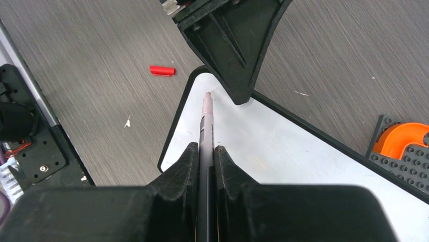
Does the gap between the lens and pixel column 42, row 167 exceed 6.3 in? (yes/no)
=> Yes.
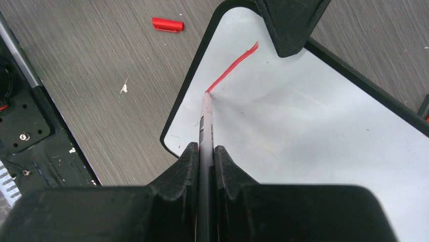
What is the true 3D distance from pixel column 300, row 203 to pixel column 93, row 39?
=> My estimate is 13.6 in.
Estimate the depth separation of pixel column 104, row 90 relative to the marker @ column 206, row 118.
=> Pixel column 104, row 90 is farther by 5.7 in.
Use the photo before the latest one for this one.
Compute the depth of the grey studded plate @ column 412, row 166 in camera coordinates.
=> Roughly 13.6 in.
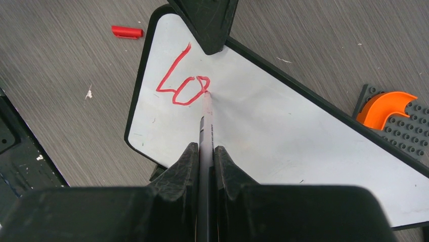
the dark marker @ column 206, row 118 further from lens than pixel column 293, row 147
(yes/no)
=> No.
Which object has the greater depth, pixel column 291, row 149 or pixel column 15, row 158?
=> Pixel column 15, row 158 is farther.
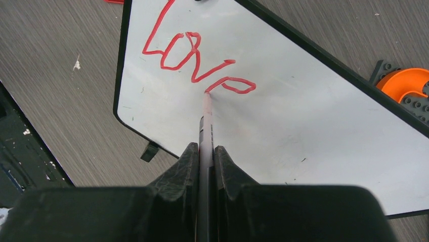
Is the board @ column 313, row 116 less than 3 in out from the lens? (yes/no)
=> No.
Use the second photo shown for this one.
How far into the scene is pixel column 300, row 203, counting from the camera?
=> 1.3 in from the camera.
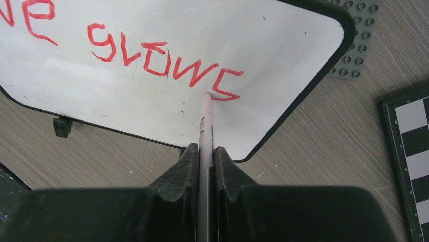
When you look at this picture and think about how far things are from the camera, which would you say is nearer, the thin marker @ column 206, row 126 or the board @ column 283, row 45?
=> It looks like the board is nearer.
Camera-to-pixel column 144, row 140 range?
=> Roughly 12.2 in.
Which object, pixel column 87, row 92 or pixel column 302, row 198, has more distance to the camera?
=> Pixel column 87, row 92, by depth.
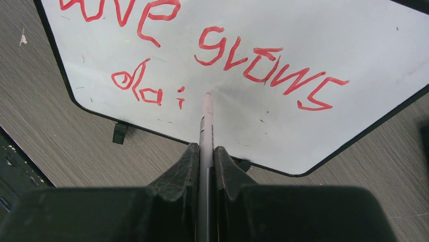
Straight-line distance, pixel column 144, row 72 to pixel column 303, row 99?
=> Estimated: 5.5 in.
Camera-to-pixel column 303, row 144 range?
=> Its depth is about 9.0 in.
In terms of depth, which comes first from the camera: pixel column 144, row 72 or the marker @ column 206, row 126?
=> The marker @ column 206, row 126.
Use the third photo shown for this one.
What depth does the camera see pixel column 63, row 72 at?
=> Looks like 12.3 in.
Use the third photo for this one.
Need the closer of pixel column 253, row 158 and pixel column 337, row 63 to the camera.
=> Pixel column 253, row 158, I think.
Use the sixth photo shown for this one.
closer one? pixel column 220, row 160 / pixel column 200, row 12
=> I'd say pixel column 220, row 160.
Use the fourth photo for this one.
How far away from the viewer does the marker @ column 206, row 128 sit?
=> I'd say 5.9 in.
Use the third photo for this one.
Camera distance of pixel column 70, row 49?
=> It's roughly 12.3 in from the lens.
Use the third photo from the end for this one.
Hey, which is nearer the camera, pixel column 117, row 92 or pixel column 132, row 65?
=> Pixel column 132, row 65.
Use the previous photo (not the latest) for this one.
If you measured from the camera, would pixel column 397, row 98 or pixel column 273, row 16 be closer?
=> It's pixel column 273, row 16.
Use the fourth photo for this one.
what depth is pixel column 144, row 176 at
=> That's 12.4 in.
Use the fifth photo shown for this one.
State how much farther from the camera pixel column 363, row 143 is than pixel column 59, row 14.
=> Just about 6.6 in.
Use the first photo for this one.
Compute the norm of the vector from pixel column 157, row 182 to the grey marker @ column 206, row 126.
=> Straight line: 2.9 in.
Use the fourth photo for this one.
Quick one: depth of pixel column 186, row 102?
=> Pixel column 186, row 102 sits about 7.8 in away.
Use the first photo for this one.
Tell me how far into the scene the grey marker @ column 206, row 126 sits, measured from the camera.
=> The camera is 6.0 in from the grey marker @ column 206, row 126.
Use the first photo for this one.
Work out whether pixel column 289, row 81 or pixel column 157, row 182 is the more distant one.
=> Pixel column 289, row 81 is further away.
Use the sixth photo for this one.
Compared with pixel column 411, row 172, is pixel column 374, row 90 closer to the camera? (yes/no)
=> Yes.
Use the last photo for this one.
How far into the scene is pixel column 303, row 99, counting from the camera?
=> Around 7.2 in.
